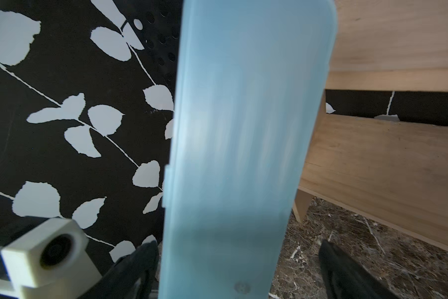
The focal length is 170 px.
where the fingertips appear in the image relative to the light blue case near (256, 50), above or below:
below
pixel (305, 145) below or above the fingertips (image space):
above
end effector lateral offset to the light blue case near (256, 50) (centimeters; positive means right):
0.7
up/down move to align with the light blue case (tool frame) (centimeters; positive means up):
9.2
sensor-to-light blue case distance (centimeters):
6.8
